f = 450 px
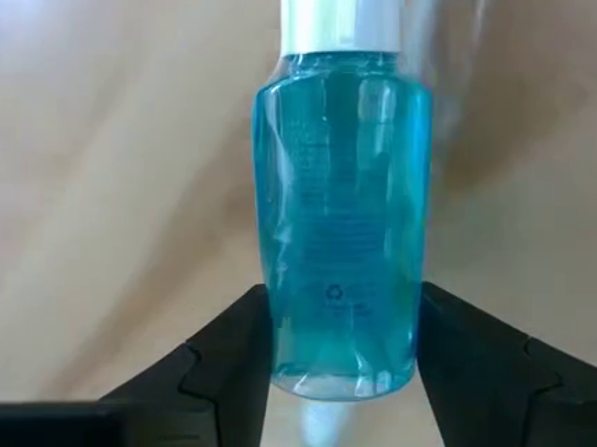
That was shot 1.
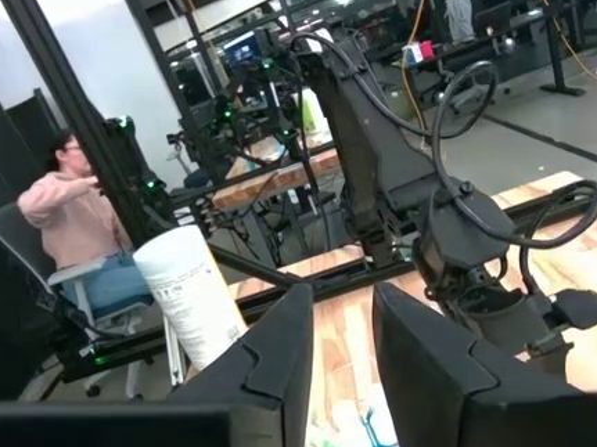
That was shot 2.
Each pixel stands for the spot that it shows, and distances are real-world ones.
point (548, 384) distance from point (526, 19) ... 439.1 centimetres
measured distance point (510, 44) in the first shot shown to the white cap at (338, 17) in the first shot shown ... 4.4 centimetres
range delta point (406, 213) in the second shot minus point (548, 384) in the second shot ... 36.1 centimetres
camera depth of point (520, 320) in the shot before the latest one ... 11.7 centimetres
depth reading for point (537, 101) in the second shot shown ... 391.4 centimetres
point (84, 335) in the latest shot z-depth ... 84.0 centimetres
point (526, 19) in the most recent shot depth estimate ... 366.0 centimetres
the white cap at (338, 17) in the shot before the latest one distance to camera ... 7.7 centimetres
